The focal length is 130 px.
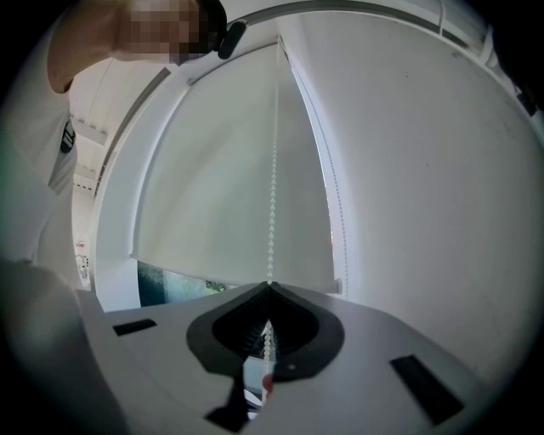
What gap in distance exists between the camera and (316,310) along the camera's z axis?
2.36 inches

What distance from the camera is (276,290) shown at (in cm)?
8.7

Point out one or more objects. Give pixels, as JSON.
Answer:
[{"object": "white bead chain", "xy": [273, 169]}, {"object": "blind", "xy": [229, 187]}]

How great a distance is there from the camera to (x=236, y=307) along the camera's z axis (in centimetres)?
6.5

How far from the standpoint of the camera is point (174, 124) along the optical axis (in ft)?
1.49

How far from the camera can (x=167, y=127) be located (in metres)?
0.48

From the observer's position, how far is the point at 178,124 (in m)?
0.43

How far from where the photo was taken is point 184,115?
44.6 centimetres

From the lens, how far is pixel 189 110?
439 millimetres
